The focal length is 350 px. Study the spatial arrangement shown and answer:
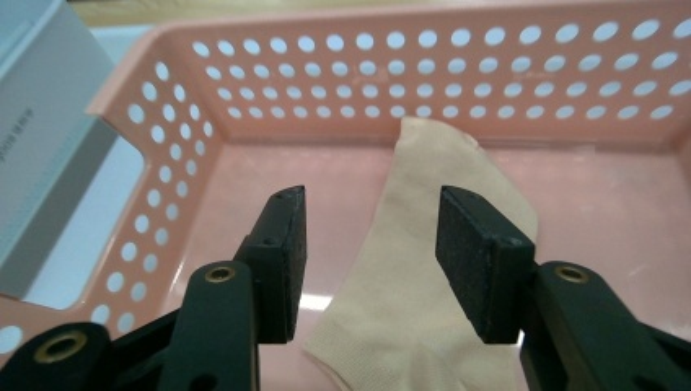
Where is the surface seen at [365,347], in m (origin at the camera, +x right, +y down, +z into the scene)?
(0.010, 0.070, 0.162)

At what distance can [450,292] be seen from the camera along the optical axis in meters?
0.168

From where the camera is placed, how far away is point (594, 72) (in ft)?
0.552

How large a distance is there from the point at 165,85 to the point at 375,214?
13.3cm

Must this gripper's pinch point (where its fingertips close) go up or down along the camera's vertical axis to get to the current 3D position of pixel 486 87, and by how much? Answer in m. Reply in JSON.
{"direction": "up", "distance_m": 0.065}

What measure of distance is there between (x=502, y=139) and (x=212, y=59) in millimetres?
173

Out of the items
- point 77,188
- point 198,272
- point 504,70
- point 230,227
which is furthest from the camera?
point 230,227

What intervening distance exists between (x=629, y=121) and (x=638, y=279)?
0.276ft

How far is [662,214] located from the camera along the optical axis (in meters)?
0.175

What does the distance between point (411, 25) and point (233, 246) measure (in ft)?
0.493

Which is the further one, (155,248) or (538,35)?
(155,248)

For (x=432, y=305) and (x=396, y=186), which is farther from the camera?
(x=396, y=186)

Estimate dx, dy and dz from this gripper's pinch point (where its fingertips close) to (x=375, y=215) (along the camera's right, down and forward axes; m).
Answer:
(0.008, 0.002, 0.080)

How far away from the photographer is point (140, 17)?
38.5 centimetres

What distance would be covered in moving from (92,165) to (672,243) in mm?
269

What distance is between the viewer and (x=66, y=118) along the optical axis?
0.235 meters

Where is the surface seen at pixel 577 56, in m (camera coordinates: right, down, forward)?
(0.109, -0.065, 0.163)

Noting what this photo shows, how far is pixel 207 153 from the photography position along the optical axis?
8.88 inches

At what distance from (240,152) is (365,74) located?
4.02 inches

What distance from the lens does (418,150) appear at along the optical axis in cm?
18.6

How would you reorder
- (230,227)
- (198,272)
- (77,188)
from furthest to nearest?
(230,227) → (77,188) → (198,272)

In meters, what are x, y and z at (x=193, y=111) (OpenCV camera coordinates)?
(-0.090, -0.051, 0.212)

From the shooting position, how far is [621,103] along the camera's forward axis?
179mm

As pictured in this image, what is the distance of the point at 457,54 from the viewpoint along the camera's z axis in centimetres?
17.2

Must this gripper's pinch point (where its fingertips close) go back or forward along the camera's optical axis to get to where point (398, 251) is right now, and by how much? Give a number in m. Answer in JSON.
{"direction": "forward", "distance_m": 0.070}

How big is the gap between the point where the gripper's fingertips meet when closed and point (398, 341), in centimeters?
7.8

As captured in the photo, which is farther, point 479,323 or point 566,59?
point 566,59
